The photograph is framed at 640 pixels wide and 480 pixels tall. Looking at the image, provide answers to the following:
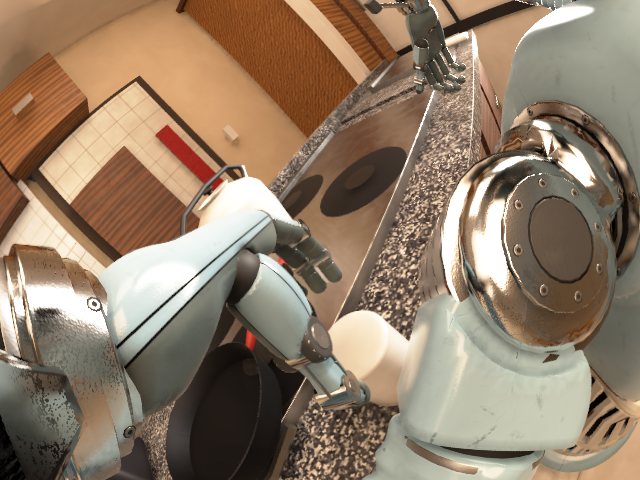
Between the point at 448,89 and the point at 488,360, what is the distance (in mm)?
530

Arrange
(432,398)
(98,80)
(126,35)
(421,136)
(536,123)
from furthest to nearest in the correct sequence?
(126,35)
(98,80)
(421,136)
(536,123)
(432,398)

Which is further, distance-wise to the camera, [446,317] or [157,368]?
[446,317]

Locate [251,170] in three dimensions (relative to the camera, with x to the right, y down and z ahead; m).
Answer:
(-0.585, -0.594, 2.191)

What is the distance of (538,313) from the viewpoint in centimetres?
6.9

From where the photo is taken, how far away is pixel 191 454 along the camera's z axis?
1.120ft

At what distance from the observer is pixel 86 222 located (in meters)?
1.257

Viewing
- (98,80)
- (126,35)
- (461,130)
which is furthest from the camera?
(126,35)

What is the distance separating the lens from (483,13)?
4.571ft

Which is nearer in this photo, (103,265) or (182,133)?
(103,265)

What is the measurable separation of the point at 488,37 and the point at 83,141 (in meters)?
3.310

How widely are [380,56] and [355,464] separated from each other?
242.1 cm

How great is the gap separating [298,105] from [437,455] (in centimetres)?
256.4

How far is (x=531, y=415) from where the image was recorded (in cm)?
6.1

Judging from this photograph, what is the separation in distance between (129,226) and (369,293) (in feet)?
5.379

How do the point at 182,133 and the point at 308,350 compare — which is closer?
the point at 308,350

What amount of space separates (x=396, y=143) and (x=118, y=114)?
6.181 feet

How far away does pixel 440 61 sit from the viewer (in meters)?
0.435

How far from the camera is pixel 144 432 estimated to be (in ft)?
1.813

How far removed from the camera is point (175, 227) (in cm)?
161.8

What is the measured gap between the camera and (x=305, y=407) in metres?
0.332

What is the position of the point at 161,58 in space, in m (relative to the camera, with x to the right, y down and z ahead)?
(-1.357, -1.554, 1.646)

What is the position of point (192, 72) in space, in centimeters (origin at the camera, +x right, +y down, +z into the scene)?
(-111.3, -146.2, 184.2)
